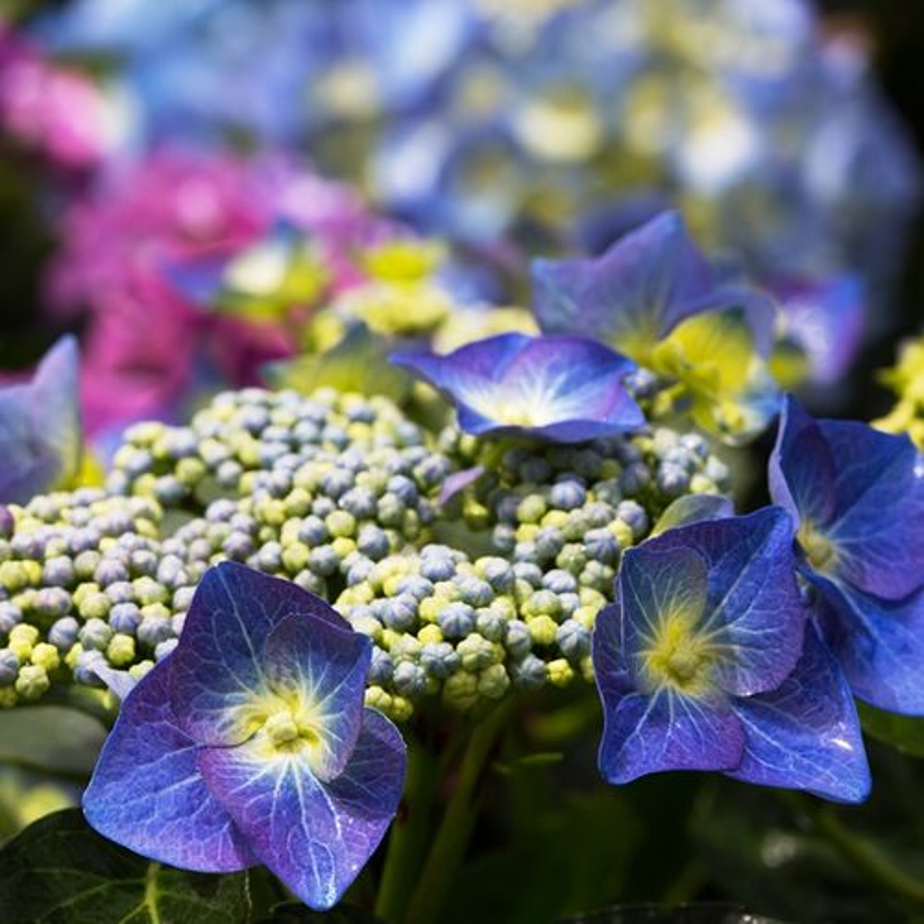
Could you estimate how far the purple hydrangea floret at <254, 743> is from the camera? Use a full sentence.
Seen from the camera, the purple hydrangea floret at <254, 743> lies at a depth of 0.296 m.
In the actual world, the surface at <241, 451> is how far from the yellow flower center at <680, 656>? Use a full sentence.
Between the surface at <241, 451> and the yellow flower center at <680, 656>, the distance is 0.066 m.
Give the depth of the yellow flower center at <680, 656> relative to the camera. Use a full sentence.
The yellow flower center at <680, 656> lies at roughly 0.304 m from the camera.
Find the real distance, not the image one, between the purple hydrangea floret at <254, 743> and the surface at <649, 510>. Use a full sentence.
Measured in 3D, the distance from the purple hydrangea floret at <254, 743> to the surface at <649, 510> is 0.061 m.
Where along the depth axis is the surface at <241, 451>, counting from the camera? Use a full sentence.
Looking through the camera, the surface at <241, 451> is about 0.331 m away.
